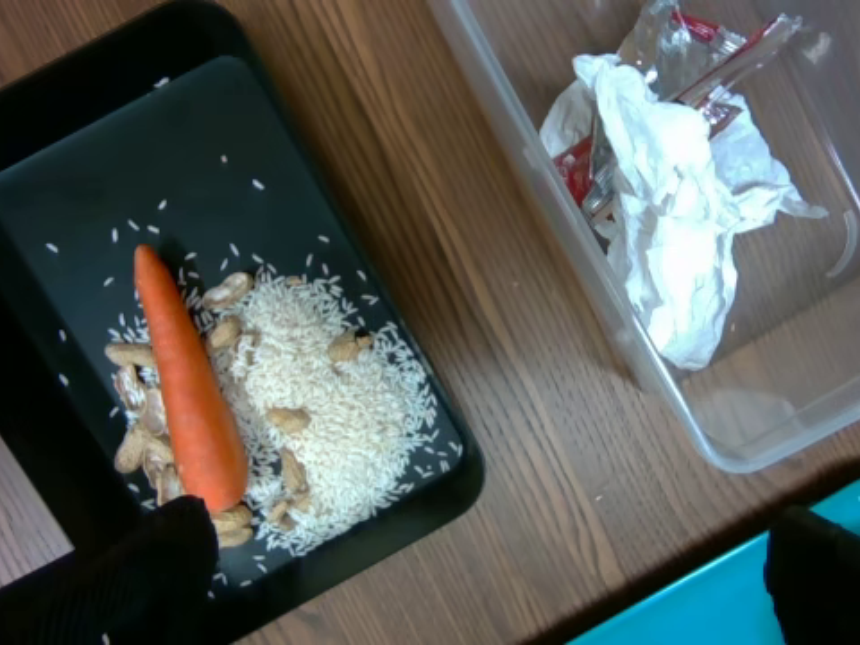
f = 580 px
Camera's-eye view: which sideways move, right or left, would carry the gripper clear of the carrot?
right
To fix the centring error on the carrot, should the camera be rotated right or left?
left
